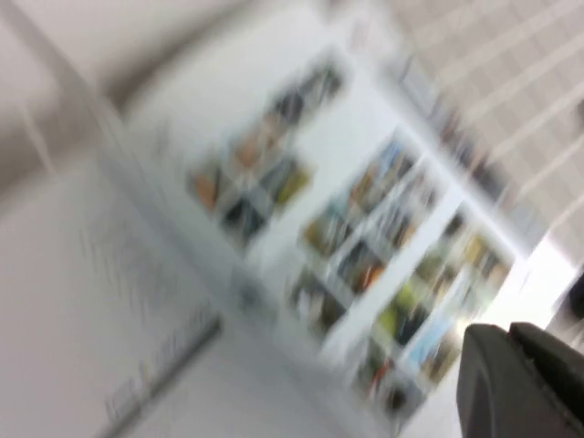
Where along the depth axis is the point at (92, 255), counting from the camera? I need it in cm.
approx. 35.3 cm
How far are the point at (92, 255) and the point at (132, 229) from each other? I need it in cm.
approx. 3.1 cm
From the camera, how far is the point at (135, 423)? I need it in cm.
approx. 32.9 cm
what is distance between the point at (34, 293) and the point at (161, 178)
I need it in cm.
approx. 10.9 cm
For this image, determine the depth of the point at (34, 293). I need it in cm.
approx. 33.6 cm
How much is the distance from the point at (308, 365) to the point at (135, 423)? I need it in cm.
approx. 11.7 cm
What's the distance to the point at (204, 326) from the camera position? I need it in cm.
approx. 36.1 cm
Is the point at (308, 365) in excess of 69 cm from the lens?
no
